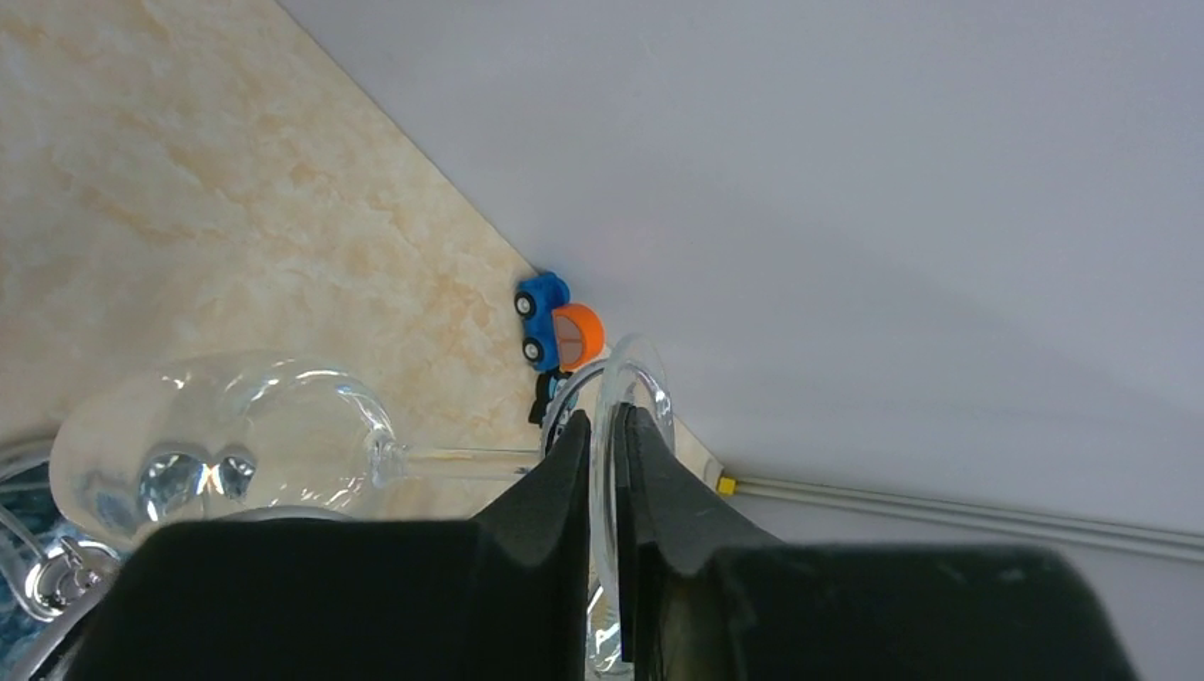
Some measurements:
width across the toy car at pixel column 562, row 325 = 0.07 meters
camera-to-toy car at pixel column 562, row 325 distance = 0.62 meters
